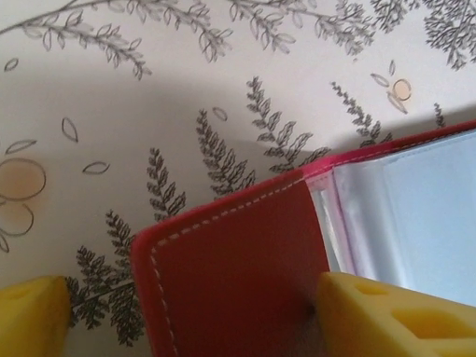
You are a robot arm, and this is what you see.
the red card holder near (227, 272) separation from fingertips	0.7 inches.
